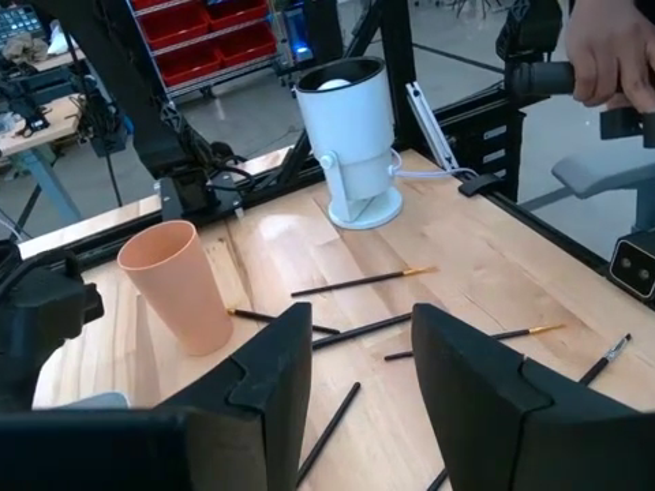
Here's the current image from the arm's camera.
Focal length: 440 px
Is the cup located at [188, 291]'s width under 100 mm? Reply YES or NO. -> YES
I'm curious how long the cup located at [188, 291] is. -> 142 mm
